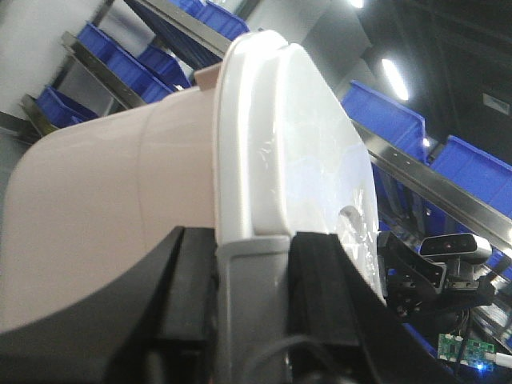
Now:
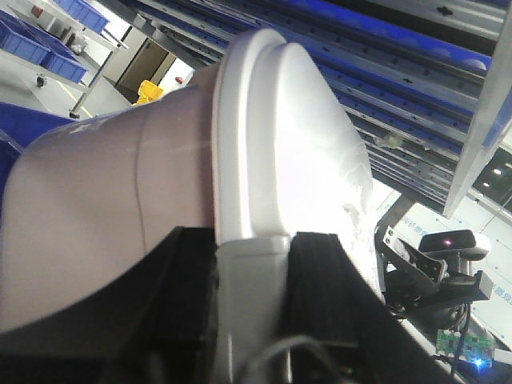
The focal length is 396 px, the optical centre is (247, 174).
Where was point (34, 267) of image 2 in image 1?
[35, 269]
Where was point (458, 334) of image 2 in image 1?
[459, 338]
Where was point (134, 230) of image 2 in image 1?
[135, 231]
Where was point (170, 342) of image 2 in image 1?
[170, 341]
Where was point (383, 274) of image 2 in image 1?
[385, 278]
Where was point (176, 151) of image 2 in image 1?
[177, 153]
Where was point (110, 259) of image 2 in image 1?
[110, 261]
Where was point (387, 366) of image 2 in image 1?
on the gripper
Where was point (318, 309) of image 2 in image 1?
on the gripper
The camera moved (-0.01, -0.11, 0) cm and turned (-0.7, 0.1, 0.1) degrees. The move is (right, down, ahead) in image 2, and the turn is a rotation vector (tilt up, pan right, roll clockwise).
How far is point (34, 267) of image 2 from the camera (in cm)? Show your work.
Same point in image 1: (35, 269)
Lens distortion: small
Without the rotation = (35, 269) rotated by (0.7, -0.1, -0.1) degrees = (35, 264)
Shift in y = 264 − 267 = -3 px, too small to triangulate
Depth ≈ 18.7 cm
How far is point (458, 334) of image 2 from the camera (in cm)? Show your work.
Same point in image 1: (459, 338)
Lens distortion: small
Without the rotation = (459, 338) rotated by (0.7, -0.1, -0.1) degrees = (457, 332)
Shift in y = 332 − 334 = -2 px, too small to triangulate
Depth ≈ 39.4 cm
